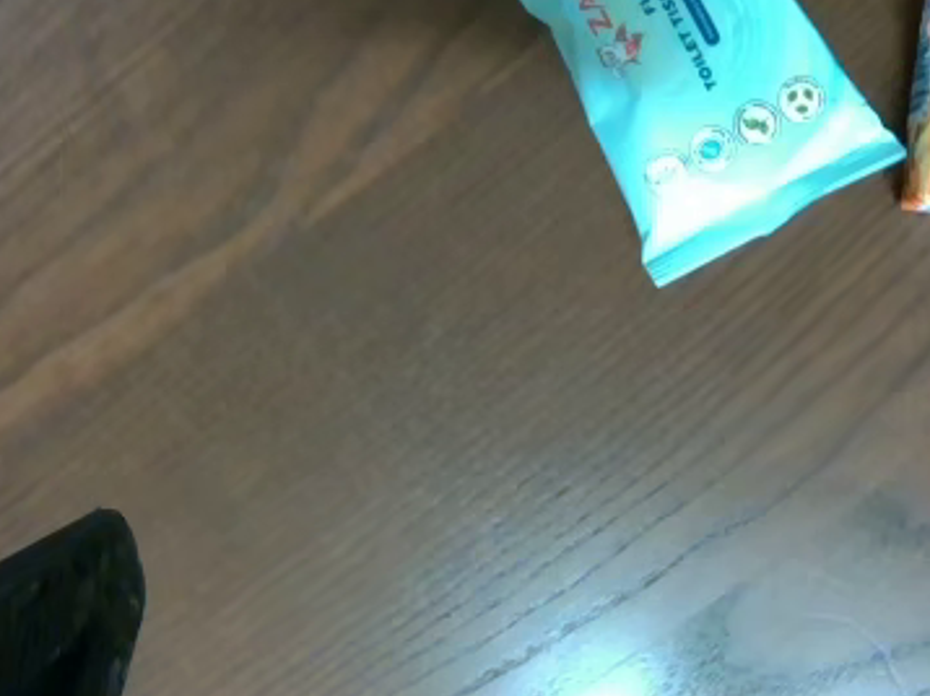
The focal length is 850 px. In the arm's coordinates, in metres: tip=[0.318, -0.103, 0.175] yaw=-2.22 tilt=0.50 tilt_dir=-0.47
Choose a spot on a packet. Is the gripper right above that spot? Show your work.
Packet: pixel (733, 123)
Spot straight below the gripper: (607, 416)
Offset right in the picture ≈ 0.039 m
Offset up in the picture ≈ 0.090 m
Picture right, in the arm's axes = (cos(yaw), sin(yaw)) = (cos(-2.22), sin(-2.22)) = (-0.605, -0.797)
Picture up, in the arm's axes = (-sin(yaw), cos(yaw)) = (0.797, -0.605)
Move = offset right · picture right + offset up · picture up = 0.039 · (-0.605, -0.797) + 0.090 · (0.797, -0.605) = (0.048, -0.086) m
New position = tip + move = (0.318, -0.103) + (0.048, -0.086) = (0.366, -0.189) m
Distance to move = √(0.048² + (-0.086)²) = 0.098 m
Lined up (within 0.02 m)? 0.098 ≥ 0.02, so no
